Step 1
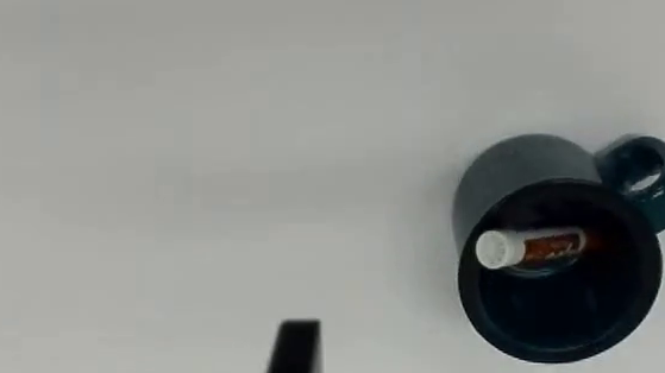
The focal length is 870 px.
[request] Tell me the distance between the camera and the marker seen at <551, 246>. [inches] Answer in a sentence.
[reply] Along the camera's viewing axis, the marker seen at <551, 246> is 17.4 inches out.
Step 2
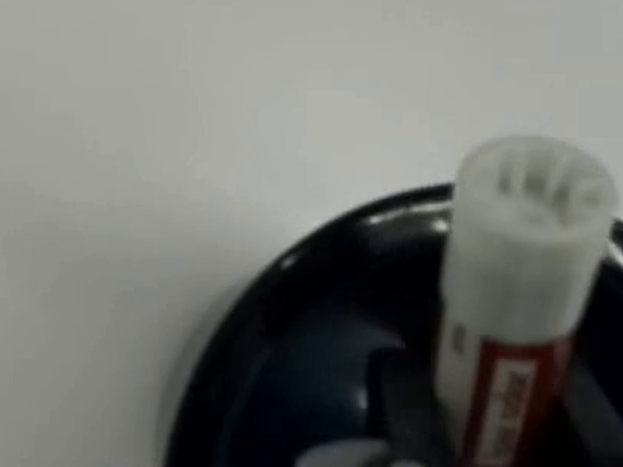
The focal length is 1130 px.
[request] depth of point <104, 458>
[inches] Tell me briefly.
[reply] Measured from the camera, point <104, 458> is 10.5 inches away.
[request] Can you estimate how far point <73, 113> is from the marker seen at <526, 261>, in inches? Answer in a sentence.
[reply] From the marker seen at <526, 261> to point <73, 113> it is 6.5 inches.
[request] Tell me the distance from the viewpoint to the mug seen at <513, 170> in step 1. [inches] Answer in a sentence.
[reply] Along the camera's viewing axis, the mug seen at <513, 170> in step 1 is 17.8 inches out.
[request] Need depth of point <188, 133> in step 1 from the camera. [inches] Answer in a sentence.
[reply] In camera coordinates, point <188, 133> in step 1 has a depth of 20.4 inches.
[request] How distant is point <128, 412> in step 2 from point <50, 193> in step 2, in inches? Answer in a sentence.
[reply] The distance separating point <50, 193> in step 2 and point <128, 412> in step 2 is roughly 2.2 inches.
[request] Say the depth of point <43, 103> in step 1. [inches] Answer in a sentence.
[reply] Seen from the camera, point <43, 103> in step 1 lies at a depth of 20.2 inches.
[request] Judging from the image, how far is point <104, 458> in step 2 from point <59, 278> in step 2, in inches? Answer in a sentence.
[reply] The straight-line distance between point <104, 458> in step 2 and point <59, 278> in step 2 is 1.8 inches.
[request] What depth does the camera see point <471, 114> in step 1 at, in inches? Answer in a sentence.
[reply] Point <471, 114> in step 1 has a depth from the camera of 19.9 inches.
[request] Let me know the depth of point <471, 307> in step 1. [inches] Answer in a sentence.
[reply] From where the picture was taken, point <471, 307> in step 1 is about 17.6 inches away.
